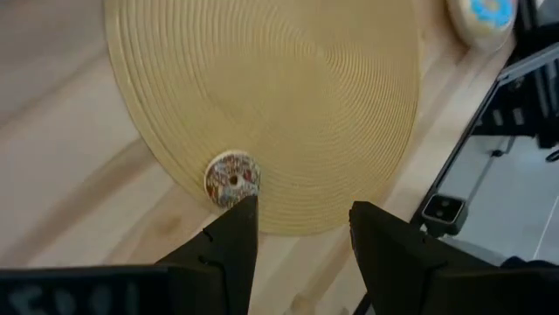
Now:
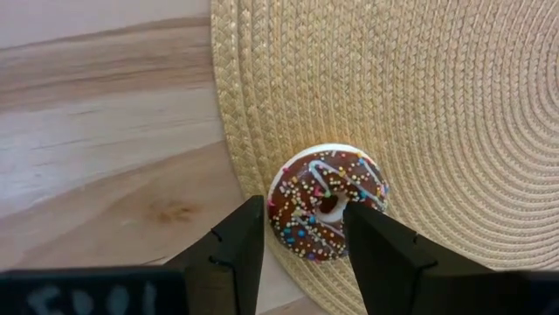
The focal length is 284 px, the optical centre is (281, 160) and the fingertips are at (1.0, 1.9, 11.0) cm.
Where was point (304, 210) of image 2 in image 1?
[222, 187]
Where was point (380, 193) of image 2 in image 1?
[251, 166]
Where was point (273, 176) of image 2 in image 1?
[203, 182]
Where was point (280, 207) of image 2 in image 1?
[214, 194]
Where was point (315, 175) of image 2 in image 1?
[219, 171]
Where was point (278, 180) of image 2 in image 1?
[206, 184]
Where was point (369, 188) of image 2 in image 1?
[245, 165]
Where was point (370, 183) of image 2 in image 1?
[244, 163]
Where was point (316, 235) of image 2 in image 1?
[235, 197]
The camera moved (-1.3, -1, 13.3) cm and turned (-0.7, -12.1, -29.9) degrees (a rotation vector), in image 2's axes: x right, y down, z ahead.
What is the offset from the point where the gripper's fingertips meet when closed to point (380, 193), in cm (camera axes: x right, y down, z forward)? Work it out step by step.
Same point in image 1: (251, 166)
Lens distortion: small
With the camera's turn undone = (251, 166) rotated by (0.7, 12.1, 29.9) degrees = (310, 162)
Shift in x = 310 - 380 = -70 px
Pixels from centre = 310 - 281 = 29 px
Depth = (focal length * move right - pixels from centre * move ahead) / shift = (284 * (-1.3) - 29 * 13.3) / (-70) = (-369.2 - 385.7) / (-70) = -754.9 / (-70) = 10.8 cm
Right of the camera = (x - centre x) * depth / focal length = (380 - 281) * 10.8 / 284 = 3.8 cm
Down from the camera = (y - centre y) * depth / focal length = (193 - 160) * 10.8 / 284 = 1.3 cm
From the fingertips = (right, down, depth) - fingertips = (3.8, 1.3, 10.8) - (1.0, 1.9, 11.0) = (2.8, -0.6, -0.2) cm
Would the fingertips close on that exact spot? maybe
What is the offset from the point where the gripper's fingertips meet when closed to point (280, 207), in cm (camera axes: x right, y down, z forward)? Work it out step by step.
Same point in image 1: (214, 194)
Lens distortion: small
With the camera's turn undone = (214, 194) rotated by (0.7, 12.1, 29.9) degrees = (266, 168)
Shift in y = 168 - 207 = -39 px
Pixels from centre = 168 - 160 = 8 px
Depth = (focal length * move down - pixels from centre * move ahead) / shift = (284 * (-1) - 8 * 13.3) / (-39) = (-284 - 106.4) / (-39) = -390.4 / (-39) = 10.0 cm
Right of the camera = (x - centre x) * depth / focal length = (280 - 281) * 10.0 / 284 = 0.0 cm
Down from the camera = (y - centre y) * depth / focal length = (207 - 160) * 10.0 / 284 = 1.7 cm
From the fingertips = (right, down, depth) - fingertips = (0.0, 1.7, 10.0) - (1.0, 1.9, 11.0) = (-1.0, -0.2, -1.0) cm
Would the fingertips close on that exact spot? yes
